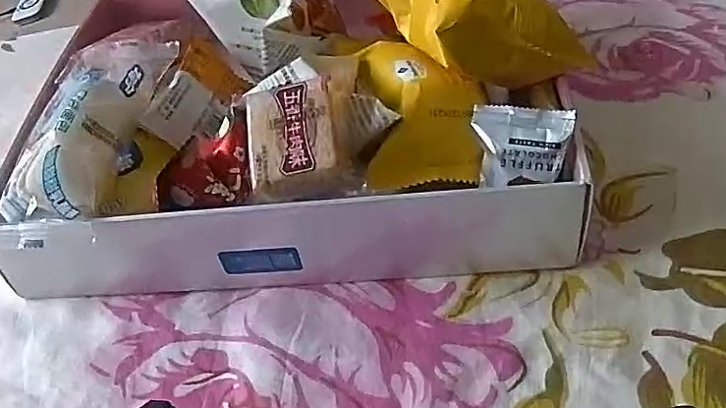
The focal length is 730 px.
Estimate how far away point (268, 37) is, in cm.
32.5
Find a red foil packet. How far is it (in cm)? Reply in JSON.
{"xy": [206, 176], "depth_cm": 27.7}
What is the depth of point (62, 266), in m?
0.279
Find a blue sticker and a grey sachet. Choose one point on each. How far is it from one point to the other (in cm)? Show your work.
Blue sticker: pixel (260, 262), depth ≈ 27.9 cm
Grey sachet: pixel (526, 151), depth ≈ 26.7 cm
Gap in the image plane ≈ 10.9 cm
Depth gap = 27.9 - 26.7 = 1.2 cm
Distance = √(gap in the image plane² + depth gap²) = √(10.9² + 1.2²) = 11.0 cm
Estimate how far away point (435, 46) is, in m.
0.296
